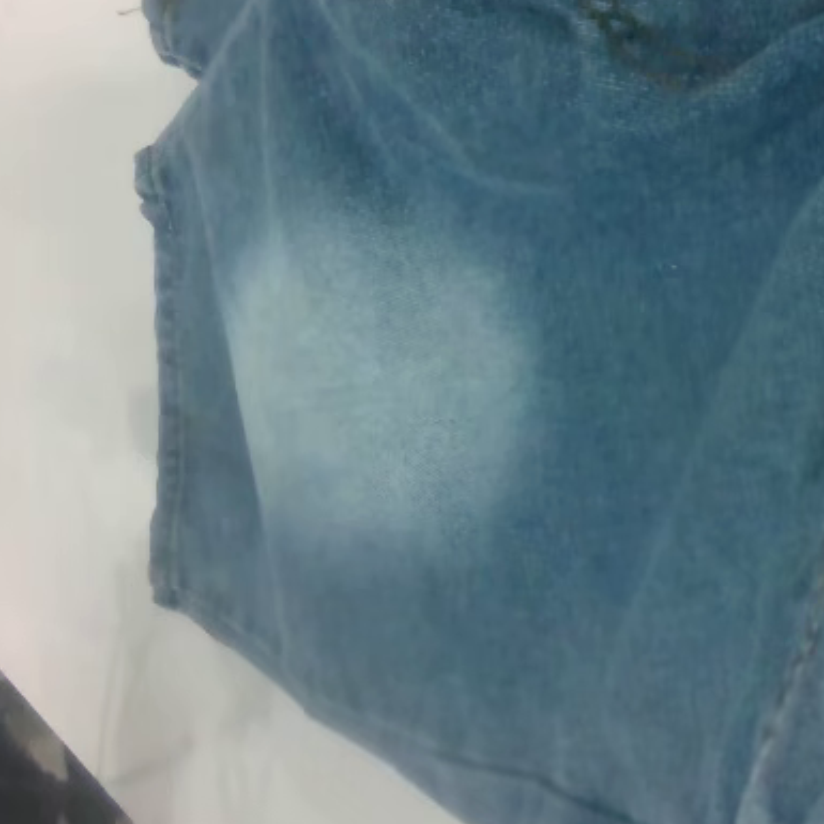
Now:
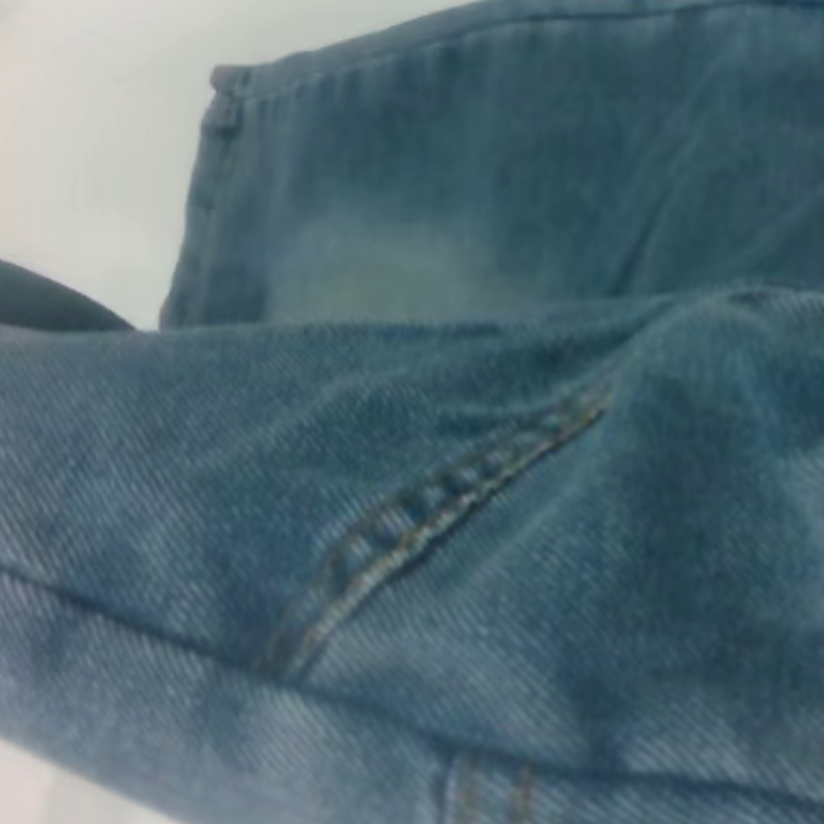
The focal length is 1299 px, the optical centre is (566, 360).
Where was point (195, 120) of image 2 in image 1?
out of view
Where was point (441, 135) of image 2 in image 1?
out of view
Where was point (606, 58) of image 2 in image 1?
out of view
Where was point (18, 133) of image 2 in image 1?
out of view
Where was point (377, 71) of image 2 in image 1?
out of view
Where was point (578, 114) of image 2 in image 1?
out of view
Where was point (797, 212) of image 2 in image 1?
out of view
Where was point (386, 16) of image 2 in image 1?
out of view
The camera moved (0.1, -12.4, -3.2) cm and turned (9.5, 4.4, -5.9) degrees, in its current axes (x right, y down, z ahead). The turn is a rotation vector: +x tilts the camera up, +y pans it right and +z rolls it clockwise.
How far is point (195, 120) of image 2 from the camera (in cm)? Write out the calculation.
Same point in image 1: out of view, so can't triangulate
Depth by eye ≈ 55.5 cm
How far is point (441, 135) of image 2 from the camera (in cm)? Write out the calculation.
Same point in image 1: out of view, so can't triangulate
Depth by eye ≈ 40.8 cm
